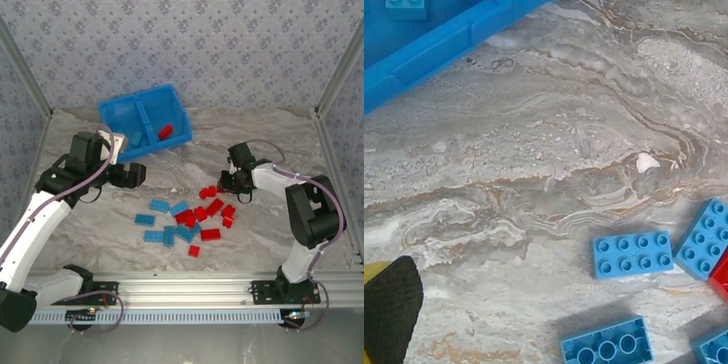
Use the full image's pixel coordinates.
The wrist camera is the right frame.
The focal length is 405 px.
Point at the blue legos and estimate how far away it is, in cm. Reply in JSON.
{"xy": [632, 254], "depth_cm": 32.1}
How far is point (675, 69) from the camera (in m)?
0.409
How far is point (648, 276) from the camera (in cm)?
33.6
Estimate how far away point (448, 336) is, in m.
0.294
